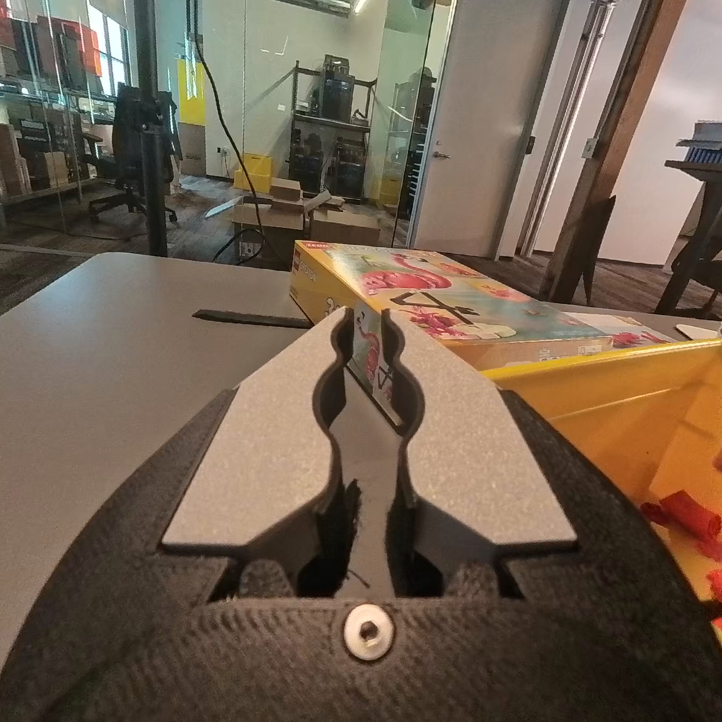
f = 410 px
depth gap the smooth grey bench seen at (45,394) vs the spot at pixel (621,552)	19 centimeters
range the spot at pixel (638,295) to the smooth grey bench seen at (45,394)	460 centimeters
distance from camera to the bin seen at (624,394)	19 centimeters
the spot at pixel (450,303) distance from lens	33 centimeters
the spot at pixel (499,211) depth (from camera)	416 centimeters
